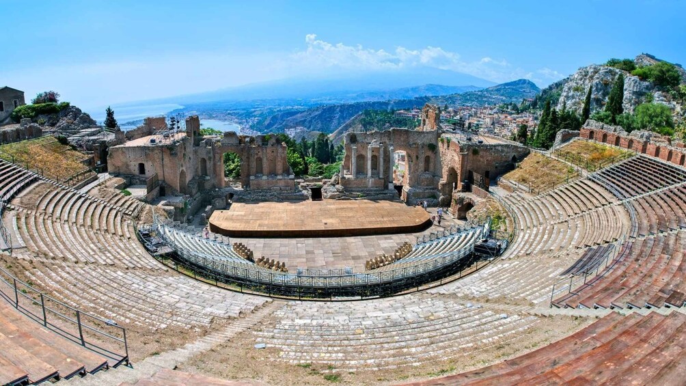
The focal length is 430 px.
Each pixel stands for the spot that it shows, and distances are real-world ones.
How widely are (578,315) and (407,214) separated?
21451mm

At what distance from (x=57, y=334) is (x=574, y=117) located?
62523 millimetres

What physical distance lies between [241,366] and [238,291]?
820 centimetres

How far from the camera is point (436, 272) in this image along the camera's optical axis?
22.3 metres

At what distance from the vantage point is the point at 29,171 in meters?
27.6

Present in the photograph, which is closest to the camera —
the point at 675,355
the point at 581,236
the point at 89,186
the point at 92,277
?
the point at 675,355

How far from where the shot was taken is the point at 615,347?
433 inches

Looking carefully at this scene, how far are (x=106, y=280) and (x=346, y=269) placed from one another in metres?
11.1

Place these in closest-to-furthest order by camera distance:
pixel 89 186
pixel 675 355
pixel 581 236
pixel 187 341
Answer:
pixel 675 355, pixel 187 341, pixel 581 236, pixel 89 186

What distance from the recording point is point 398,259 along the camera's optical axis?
87.2 feet

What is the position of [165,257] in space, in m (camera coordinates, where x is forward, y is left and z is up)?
(22.53, 9.20, -3.33)

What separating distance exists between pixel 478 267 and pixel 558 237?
4916mm

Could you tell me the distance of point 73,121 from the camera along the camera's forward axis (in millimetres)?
49000

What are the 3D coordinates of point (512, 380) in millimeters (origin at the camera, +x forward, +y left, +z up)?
(10055, -3916, -4352)

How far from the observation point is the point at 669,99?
213 feet

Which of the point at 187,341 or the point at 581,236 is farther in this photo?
the point at 581,236

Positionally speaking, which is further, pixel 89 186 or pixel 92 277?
pixel 89 186

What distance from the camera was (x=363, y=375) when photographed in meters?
11.3

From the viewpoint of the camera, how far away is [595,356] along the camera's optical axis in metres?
10.7

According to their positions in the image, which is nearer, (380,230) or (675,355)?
(675,355)

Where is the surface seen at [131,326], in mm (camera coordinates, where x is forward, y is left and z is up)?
(13516, 6583, -4169)

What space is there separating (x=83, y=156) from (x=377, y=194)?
24.9m

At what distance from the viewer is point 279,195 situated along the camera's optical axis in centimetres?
3962
